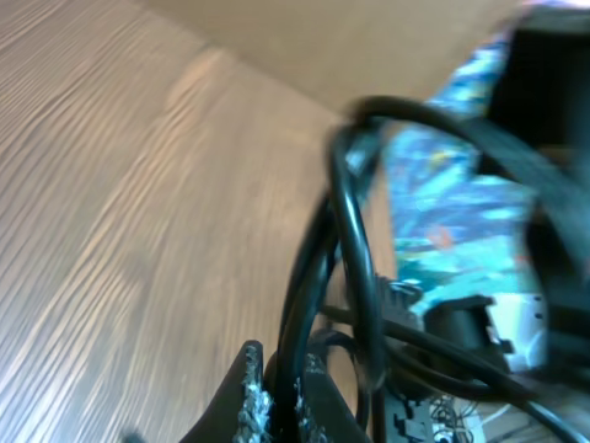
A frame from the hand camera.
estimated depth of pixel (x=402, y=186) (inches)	39.4
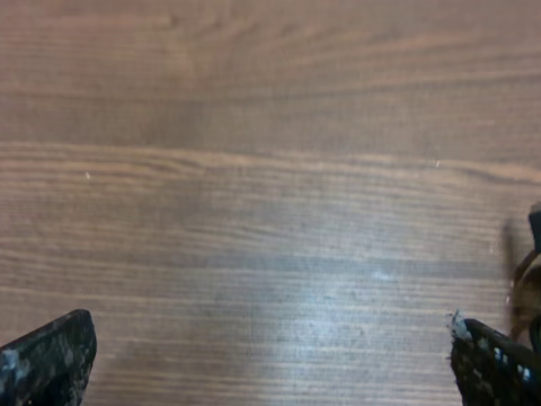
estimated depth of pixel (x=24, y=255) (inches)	8.5
